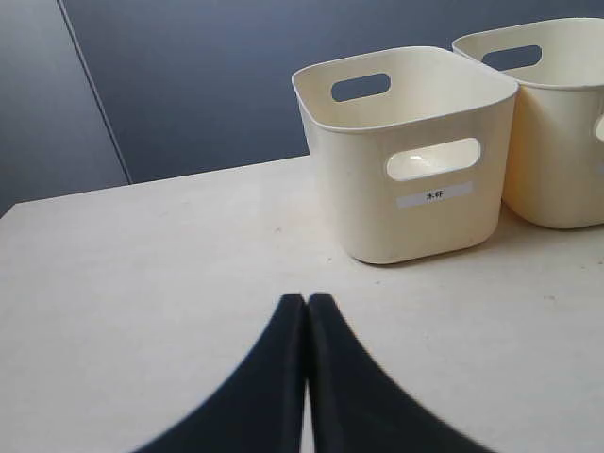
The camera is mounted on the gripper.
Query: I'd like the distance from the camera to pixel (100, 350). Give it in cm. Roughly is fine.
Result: 41 cm.
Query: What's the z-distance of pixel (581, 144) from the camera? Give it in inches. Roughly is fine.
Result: 16 in.
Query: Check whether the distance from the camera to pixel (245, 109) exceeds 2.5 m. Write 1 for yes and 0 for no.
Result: 0
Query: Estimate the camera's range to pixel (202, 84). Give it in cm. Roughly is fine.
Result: 102 cm.
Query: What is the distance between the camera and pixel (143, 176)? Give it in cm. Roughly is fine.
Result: 111 cm.
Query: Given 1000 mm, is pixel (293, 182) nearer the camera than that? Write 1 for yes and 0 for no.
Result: 1
